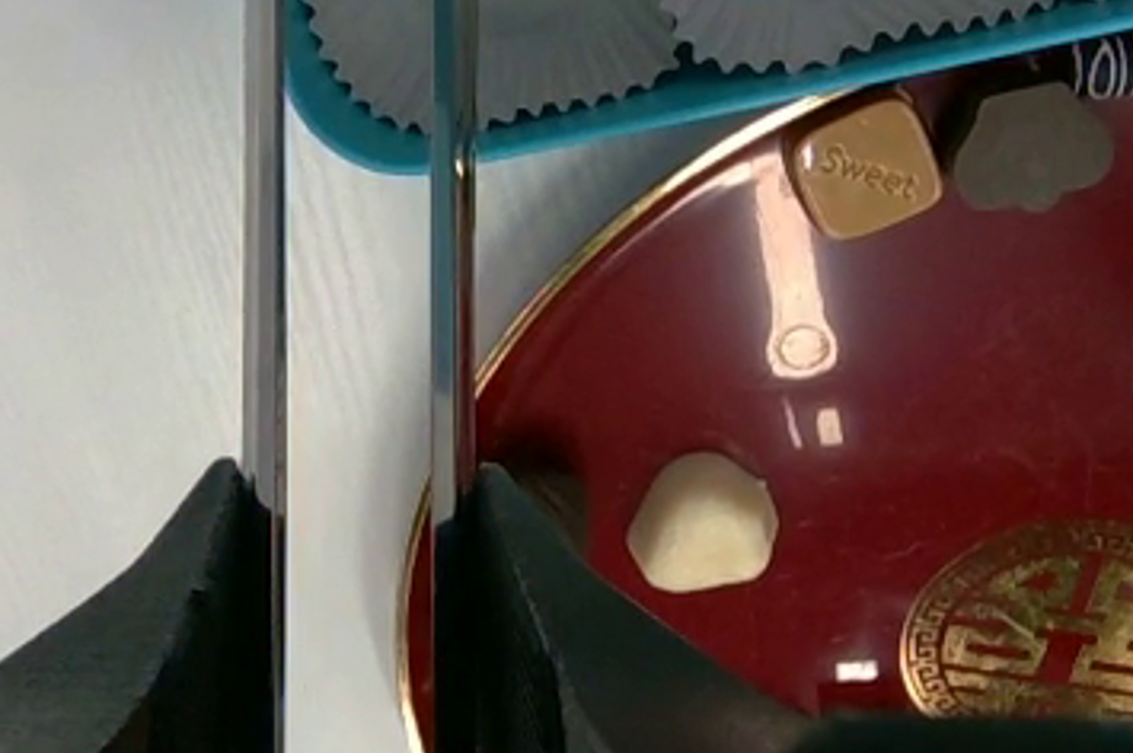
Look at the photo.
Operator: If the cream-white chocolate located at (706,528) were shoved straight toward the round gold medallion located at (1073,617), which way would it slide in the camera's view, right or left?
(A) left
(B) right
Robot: B
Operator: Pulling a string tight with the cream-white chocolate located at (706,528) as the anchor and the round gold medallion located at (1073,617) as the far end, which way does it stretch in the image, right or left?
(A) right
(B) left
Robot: A
